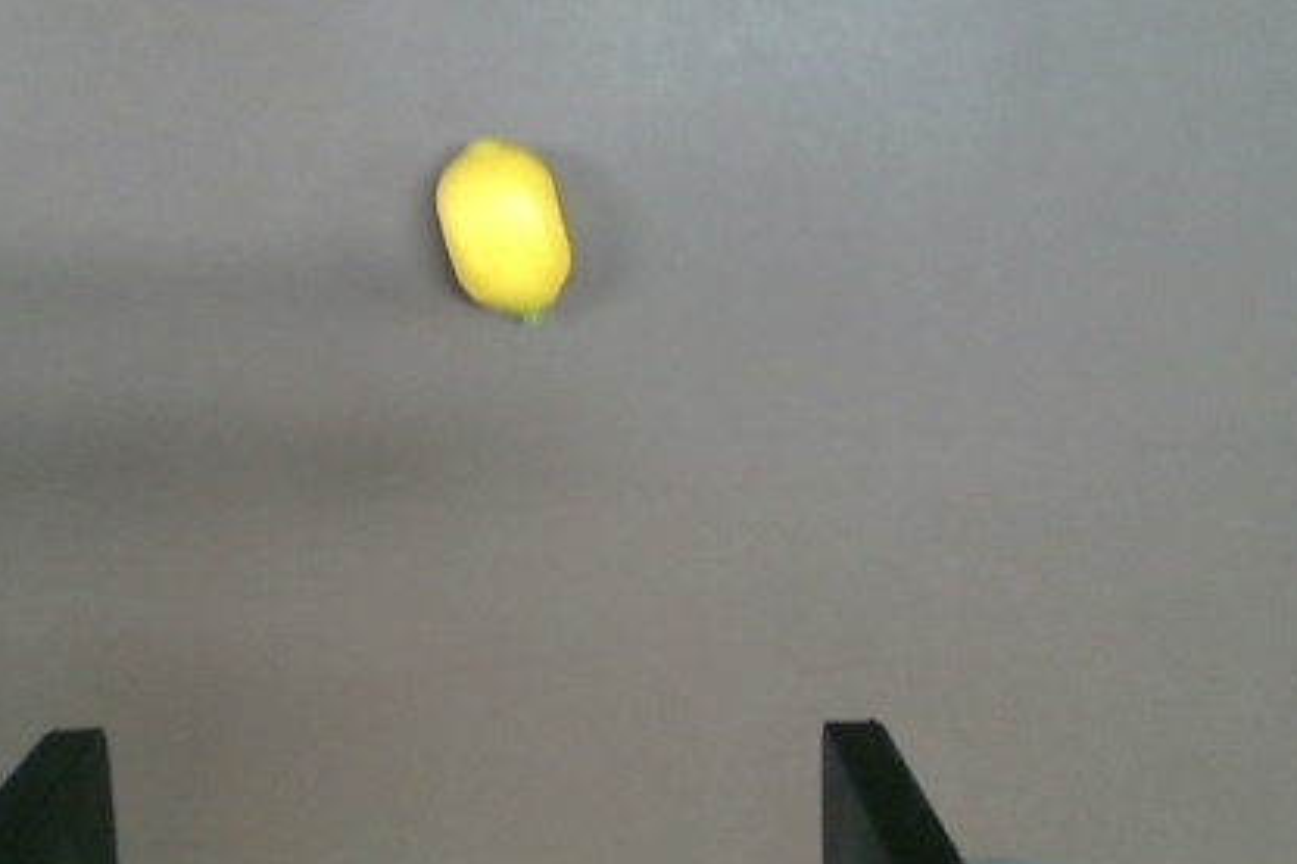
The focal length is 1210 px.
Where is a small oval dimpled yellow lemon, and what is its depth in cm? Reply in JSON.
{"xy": [503, 232], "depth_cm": 55.3}
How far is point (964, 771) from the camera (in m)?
0.659
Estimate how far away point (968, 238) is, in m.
0.613
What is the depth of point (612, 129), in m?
0.606
